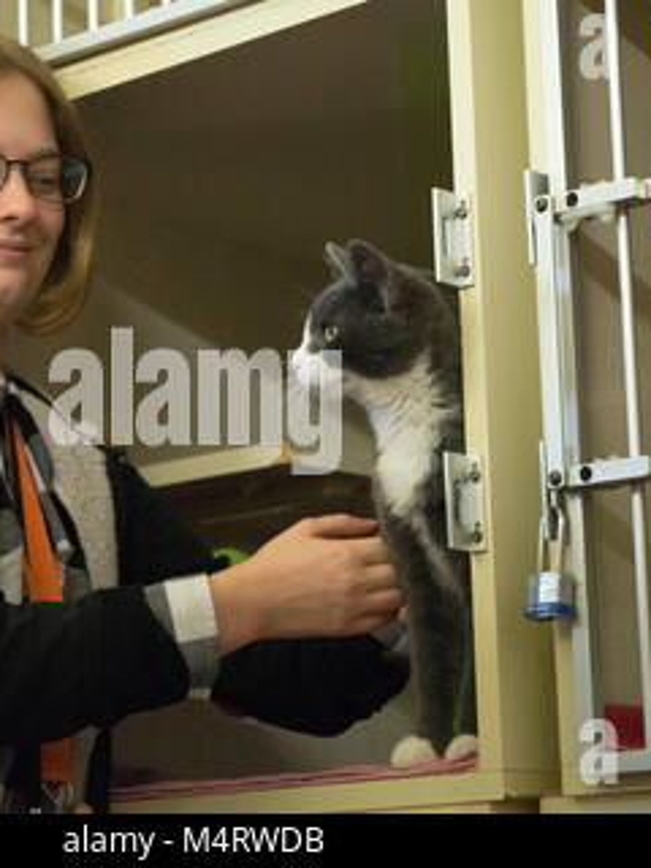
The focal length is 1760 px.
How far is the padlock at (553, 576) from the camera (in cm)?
121.0
